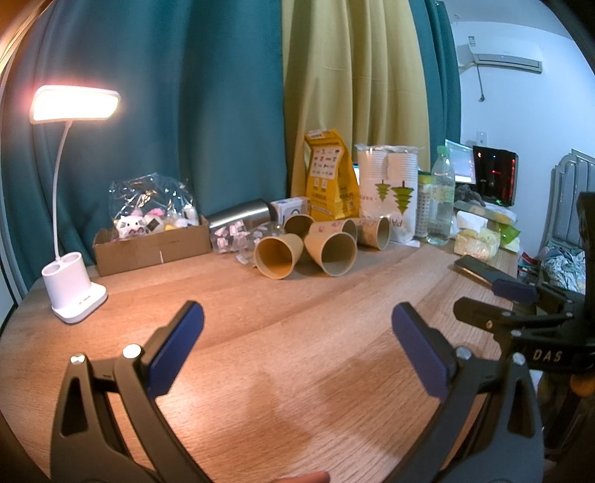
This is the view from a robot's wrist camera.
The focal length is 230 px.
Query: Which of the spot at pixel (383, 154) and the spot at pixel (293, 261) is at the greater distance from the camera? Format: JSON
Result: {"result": "spot at pixel (383, 154)"}
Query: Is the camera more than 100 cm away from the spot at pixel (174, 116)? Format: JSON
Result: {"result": false}
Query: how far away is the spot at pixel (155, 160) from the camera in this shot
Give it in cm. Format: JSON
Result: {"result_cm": 42.3}
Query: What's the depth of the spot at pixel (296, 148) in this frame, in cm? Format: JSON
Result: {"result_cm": 57.6}
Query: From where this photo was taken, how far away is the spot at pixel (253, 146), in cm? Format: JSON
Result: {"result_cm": 51.9}
